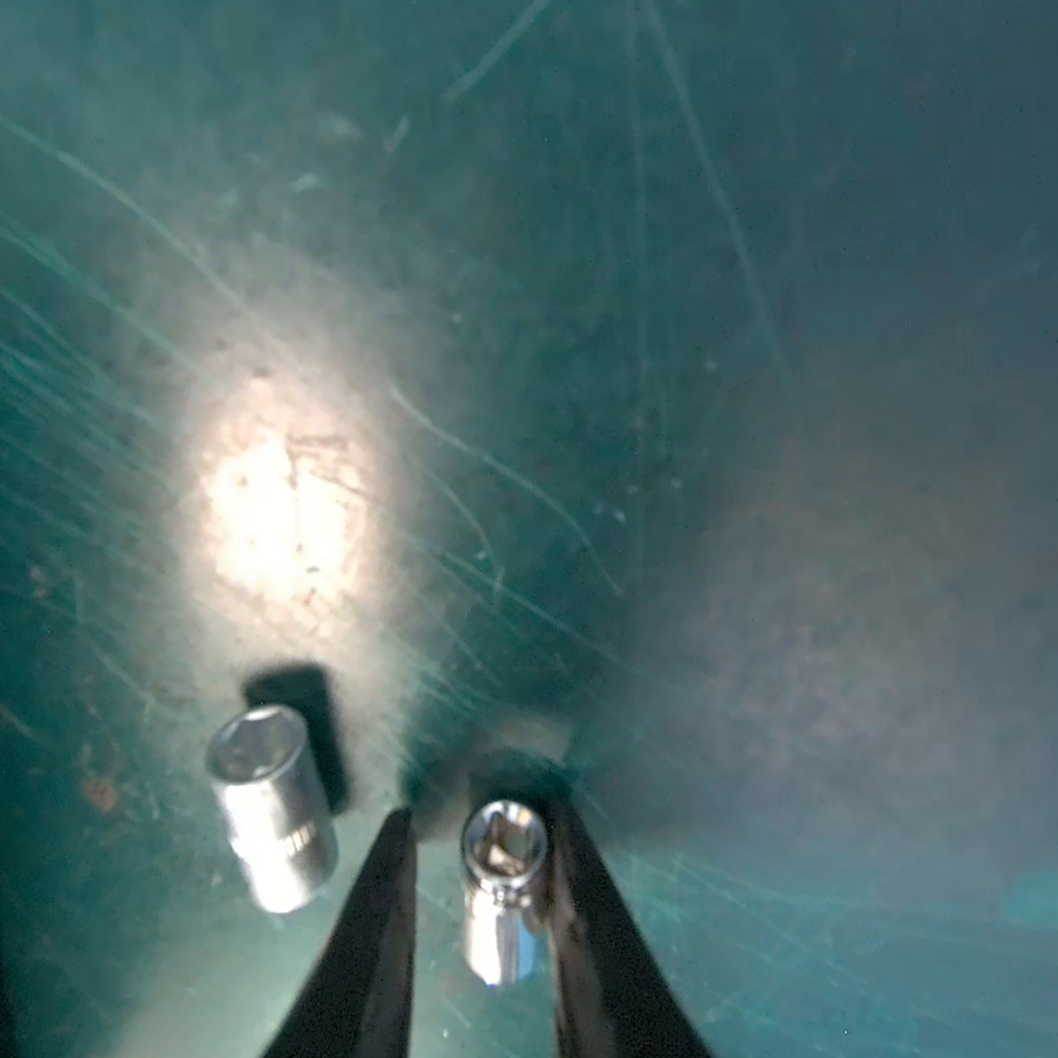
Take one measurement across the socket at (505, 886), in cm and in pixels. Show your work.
Physical size ≈ 2.6 cm
Edges: (505, 799), (505, 986)
Apparent size = 986 − 799 = 187 px
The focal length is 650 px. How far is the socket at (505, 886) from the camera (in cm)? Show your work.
Depth = focal length × physical size / apparent size = 650 × 2.6 / 187 = 9.0 cm
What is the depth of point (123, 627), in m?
0.082
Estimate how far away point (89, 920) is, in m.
0.110
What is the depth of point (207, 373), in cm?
6.7
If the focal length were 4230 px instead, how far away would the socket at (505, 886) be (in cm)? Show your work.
Depth = focal length × physical size / apparent size = 4230 × 2.6 / 187 = 58.8 cm
